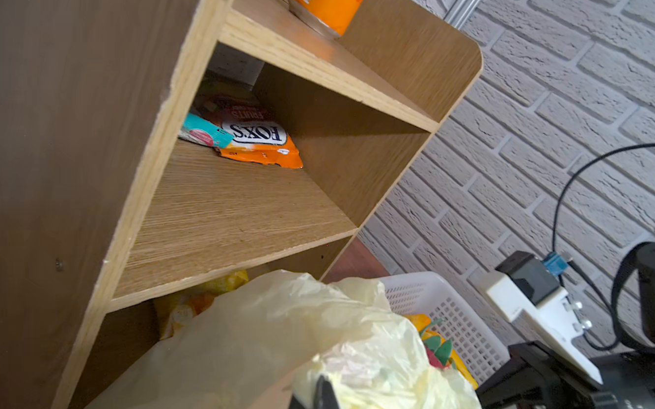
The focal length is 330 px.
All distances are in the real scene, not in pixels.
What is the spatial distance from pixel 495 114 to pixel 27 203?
0.76m

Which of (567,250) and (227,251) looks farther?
(567,250)

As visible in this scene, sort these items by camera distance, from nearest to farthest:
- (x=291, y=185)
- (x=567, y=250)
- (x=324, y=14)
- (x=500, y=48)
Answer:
1. (x=324, y=14)
2. (x=291, y=185)
3. (x=567, y=250)
4. (x=500, y=48)

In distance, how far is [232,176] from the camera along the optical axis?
0.34 m

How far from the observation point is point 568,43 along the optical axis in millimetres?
635

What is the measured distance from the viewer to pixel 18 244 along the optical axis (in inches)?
8.37

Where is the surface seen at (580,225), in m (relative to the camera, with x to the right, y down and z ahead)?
(0.465, 0.037, 0.631)

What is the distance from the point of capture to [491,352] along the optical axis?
0.59 metres

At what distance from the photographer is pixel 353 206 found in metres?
0.43

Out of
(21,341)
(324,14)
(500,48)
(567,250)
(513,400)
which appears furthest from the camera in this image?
(500,48)

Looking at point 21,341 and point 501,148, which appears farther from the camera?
point 501,148

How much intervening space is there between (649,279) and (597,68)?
1.731 feet

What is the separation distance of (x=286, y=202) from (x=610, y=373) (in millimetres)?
304

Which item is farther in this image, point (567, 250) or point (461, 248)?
point (461, 248)

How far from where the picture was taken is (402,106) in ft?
0.88

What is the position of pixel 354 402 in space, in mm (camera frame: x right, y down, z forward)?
(7, 53, 95)

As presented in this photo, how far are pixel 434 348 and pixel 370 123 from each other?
0.30 m

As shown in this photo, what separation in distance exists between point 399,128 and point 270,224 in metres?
0.19

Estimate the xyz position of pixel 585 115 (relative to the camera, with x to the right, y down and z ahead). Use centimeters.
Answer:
(46.7, -15.0, 62.4)

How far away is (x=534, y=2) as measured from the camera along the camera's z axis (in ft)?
2.19

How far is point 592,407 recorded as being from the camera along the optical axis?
22.0 centimetres

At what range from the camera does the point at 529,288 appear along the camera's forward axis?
256 millimetres

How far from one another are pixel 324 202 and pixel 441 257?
45.4 centimetres
